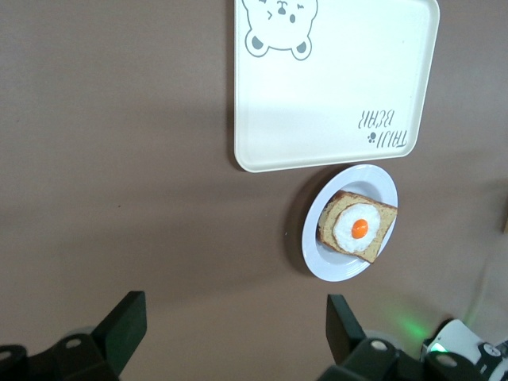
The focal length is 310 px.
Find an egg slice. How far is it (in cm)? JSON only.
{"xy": [357, 225], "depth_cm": 53.0}
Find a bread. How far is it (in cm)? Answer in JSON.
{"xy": [343, 200], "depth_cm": 52.0}
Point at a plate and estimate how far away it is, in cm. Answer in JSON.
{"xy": [332, 71], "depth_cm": 46.4}
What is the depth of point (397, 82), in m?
0.530
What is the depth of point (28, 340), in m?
0.376
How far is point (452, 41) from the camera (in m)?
0.567
